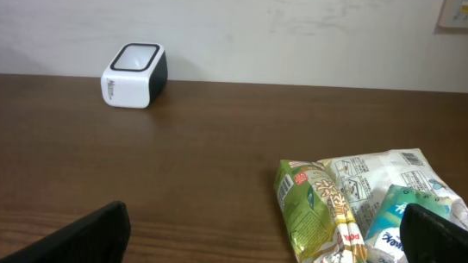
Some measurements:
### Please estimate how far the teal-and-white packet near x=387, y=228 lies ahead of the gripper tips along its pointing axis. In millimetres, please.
About 94 millimetres.

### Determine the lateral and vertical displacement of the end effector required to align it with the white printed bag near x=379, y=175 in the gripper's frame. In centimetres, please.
Shift 12.3 centimetres right and 11.2 centimetres down.

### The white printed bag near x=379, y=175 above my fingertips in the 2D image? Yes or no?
Yes.

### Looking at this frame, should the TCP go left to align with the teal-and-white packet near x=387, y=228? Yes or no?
No

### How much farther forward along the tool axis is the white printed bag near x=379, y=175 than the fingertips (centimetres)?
17.4 centimetres in the pointing direction.

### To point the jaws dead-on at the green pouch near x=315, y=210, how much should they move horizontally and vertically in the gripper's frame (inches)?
The gripper should go 1.8 inches right and 4.5 inches down.

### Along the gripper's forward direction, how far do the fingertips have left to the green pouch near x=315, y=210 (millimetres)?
Something like 124 millimetres.

